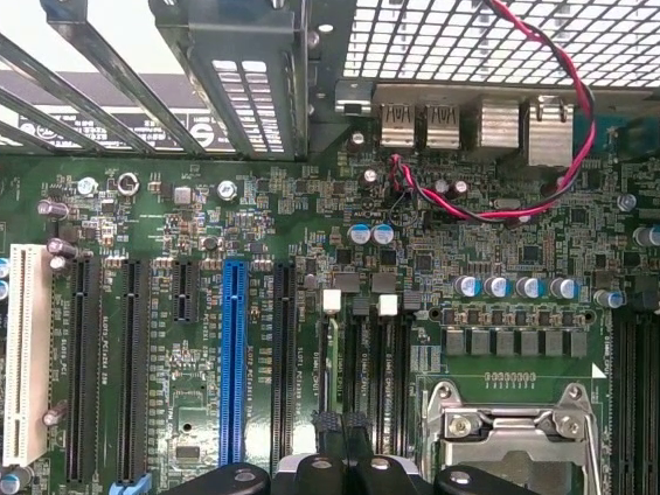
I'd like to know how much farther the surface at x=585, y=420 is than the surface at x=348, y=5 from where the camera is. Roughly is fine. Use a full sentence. The surface at x=585, y=420 sits deeper in the scene than the surface at x=348, y=5, by 79 mm.
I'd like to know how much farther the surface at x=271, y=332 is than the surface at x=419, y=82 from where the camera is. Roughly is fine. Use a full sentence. The surface at x=271, y=332 sits deeper in the scene than the surface at x=419, y=82, by 28 mm.
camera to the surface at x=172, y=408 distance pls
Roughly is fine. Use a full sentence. The scene depth at the surface at x=172, y=408 is 189 mm.
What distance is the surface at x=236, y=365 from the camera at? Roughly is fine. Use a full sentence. In this image, the depth of the surface at x=236, y=365 is roughly 184 mm.
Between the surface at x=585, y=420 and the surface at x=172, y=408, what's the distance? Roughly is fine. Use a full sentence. From the surface at x=585, y=420 to the surface at x=172, y=408 it is 173 mm.
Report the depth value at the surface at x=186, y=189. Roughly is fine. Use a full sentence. The surface at x=186, y=189 appears at a camera distance of 192 mm.
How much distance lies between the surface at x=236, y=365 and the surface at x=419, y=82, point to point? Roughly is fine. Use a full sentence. Between the surface at x=236, y=365 and the surface at x=419, y=82, the distance is 129 mm.
